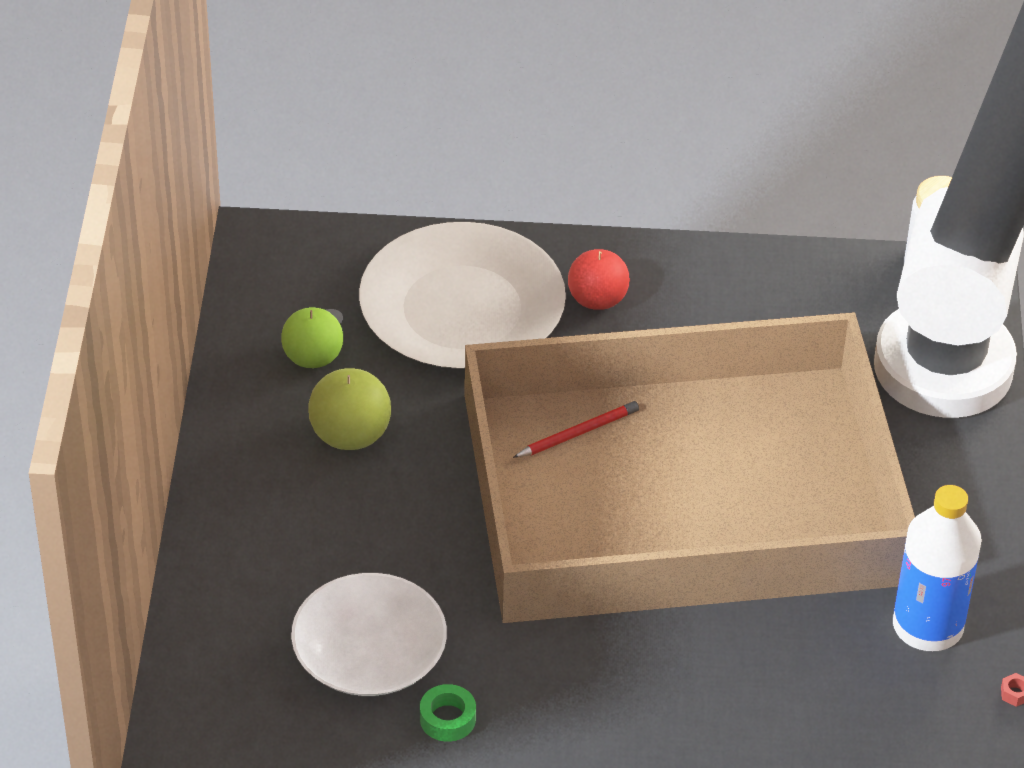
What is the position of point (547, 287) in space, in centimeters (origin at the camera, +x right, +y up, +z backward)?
(3.7, 10.1, -326.5)

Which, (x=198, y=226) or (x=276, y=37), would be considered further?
(x=276, y=37)

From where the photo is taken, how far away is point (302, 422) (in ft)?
10.333

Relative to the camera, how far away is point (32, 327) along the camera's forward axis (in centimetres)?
438.7

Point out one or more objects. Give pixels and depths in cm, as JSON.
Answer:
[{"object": "marker", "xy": [579, 429], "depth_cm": 313.2}]

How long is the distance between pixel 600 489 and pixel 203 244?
0.507 meters

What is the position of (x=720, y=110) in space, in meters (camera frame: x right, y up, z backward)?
(0.317, 0.416, -4.729)

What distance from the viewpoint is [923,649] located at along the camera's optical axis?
9.715 ft

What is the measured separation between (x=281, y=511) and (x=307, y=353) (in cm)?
18.6

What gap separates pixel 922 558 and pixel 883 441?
0.656 feet

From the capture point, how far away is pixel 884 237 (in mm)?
4544

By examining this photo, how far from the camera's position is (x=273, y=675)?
115.24 inches

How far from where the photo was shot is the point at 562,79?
4771mm

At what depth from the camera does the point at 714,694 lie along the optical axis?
2.921m

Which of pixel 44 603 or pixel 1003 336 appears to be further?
pixel 44 603

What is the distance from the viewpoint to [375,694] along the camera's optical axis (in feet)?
9.422

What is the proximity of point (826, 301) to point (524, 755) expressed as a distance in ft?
2.221

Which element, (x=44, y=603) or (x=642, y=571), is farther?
(x=44, y=603)
